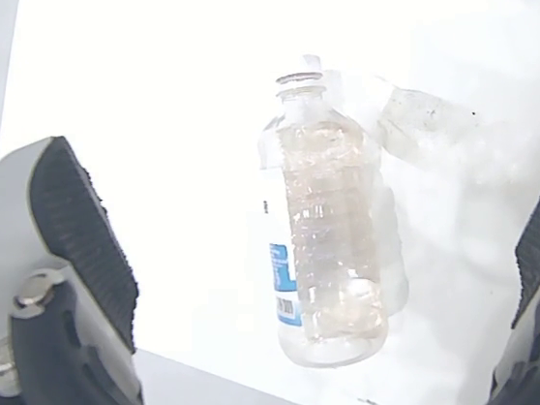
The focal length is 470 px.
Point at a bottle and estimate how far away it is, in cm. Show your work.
Position in the image: (315, 154)
Endpoints: (311, 56), (332, 365)
Size in the image = sqrt((332 - 311)^2 + (365 - 56)^2) = 310 px
Physical size: about 19.7 cm
Depth = focal length * physical size / size in the image = 470 * 19.7 / 310 = 29.9 cm
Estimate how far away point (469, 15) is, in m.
0.293
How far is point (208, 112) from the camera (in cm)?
34.2
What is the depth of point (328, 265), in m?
0.262
